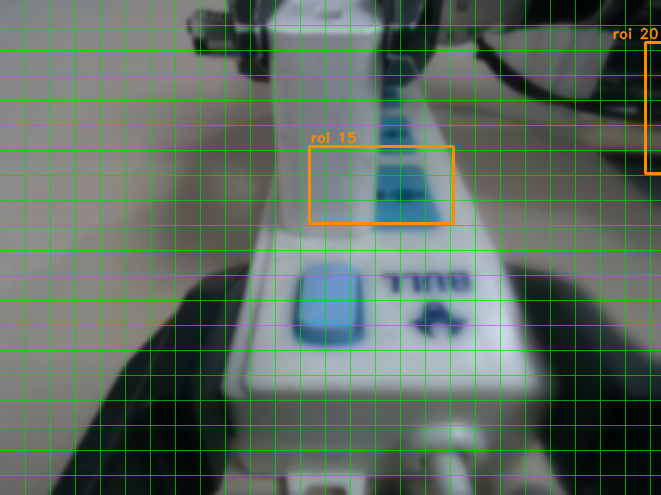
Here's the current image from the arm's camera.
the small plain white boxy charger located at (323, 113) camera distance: 3.2 in
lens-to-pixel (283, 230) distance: 4.0 in
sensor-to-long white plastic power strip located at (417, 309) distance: 3.2 in
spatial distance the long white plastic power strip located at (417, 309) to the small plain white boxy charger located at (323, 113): 1.7 in
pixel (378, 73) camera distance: 3.2 in
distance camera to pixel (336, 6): 3.4 in
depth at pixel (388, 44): 3.1 in
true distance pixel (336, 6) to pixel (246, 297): 2.5 in
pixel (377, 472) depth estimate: 3.3 in
